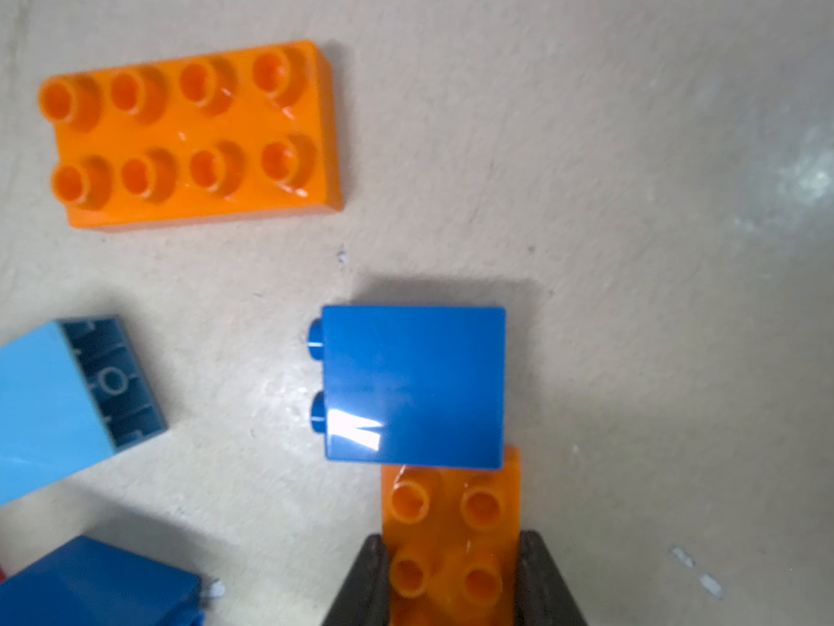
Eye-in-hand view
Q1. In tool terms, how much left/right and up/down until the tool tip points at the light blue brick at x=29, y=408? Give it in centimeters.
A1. The in-plane displacement between the gripper axis and the light blue brick at x=29, y=408 amounts to 10.0 centimetres left and 3.2 centimetres up.

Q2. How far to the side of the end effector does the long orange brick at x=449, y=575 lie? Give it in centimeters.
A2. The left/right gap between the gripper fingers and the long orange brick at x=449, y=575 measures 0.1 centimetres left.

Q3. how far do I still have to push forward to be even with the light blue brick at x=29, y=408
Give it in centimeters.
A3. Projected onto the approach axis, the distance from the fingertips to the light blue brick at x=29, y=408 comes to 1.4 centimetres.

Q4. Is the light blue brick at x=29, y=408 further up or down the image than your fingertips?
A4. The light blue brick at x=29, y=408 is further up in the image.

